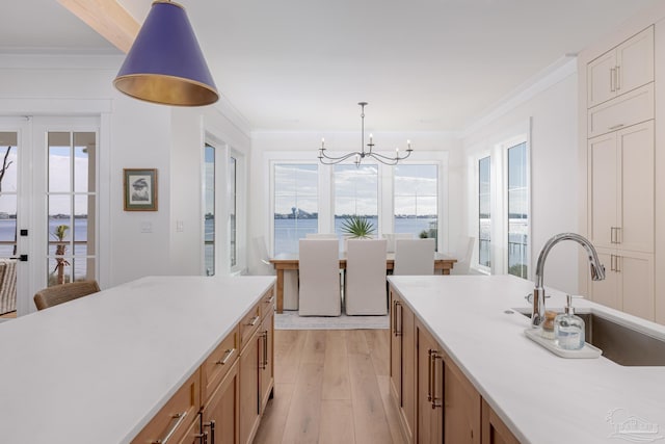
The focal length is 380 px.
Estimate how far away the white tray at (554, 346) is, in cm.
107.0
